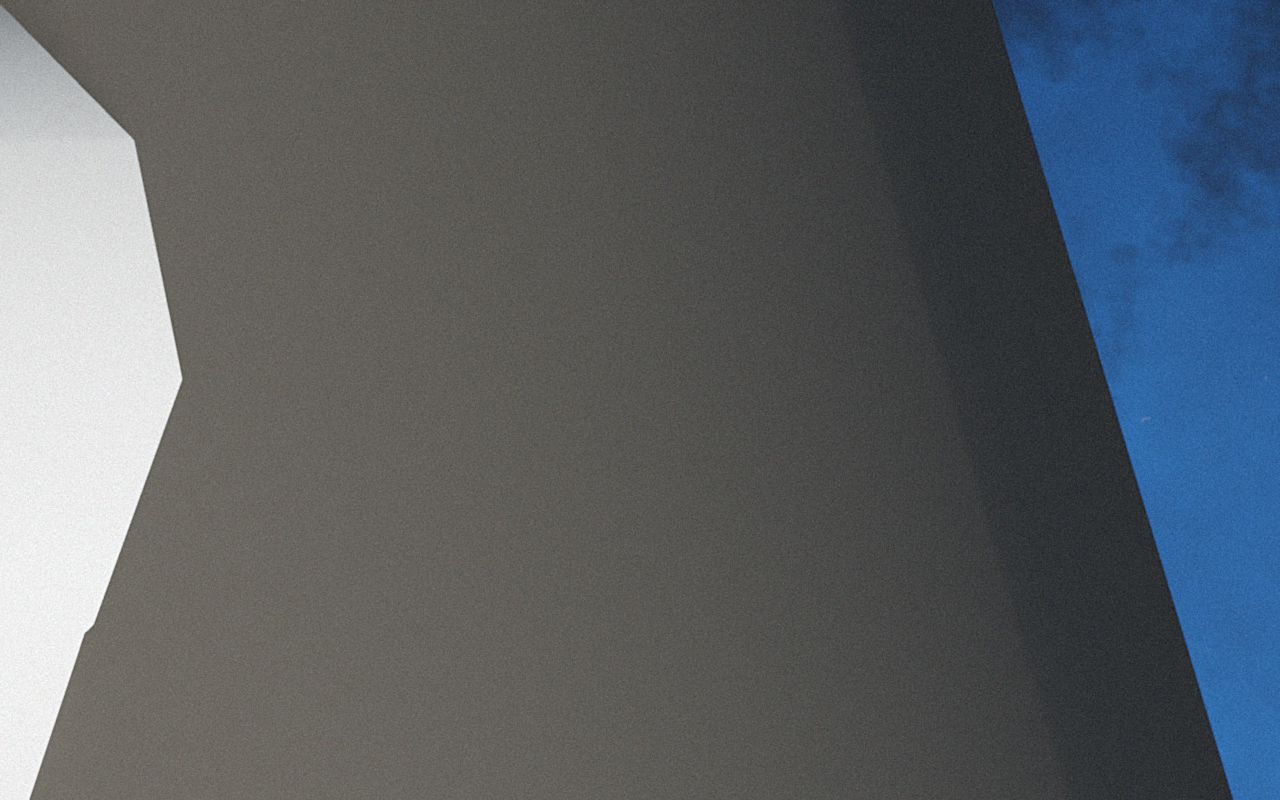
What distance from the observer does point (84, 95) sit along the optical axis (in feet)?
0.650

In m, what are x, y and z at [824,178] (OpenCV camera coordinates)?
(0.014, -0.017, 0.198)

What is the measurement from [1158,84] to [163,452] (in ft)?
1.588

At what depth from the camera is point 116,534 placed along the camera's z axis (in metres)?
0.194

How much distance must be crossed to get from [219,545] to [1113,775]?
69 mm

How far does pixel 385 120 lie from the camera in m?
0.192

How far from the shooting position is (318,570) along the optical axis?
0.613 ft

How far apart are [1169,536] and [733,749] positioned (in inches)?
17.89

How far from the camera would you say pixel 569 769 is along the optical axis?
7.19 inches

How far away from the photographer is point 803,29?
0.202 m

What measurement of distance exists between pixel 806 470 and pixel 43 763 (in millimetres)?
64

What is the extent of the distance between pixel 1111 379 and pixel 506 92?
45.4 cm

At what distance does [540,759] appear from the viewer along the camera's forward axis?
0.183 meters

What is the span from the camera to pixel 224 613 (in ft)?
0.624

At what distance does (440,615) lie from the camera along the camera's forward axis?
0.606 ft

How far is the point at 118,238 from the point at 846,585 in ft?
0.196

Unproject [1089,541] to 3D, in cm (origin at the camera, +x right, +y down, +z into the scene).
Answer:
(3.6, 1.1, 20.7)

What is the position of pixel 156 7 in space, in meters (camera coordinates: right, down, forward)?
(-0.036, -0.029, 0.196)
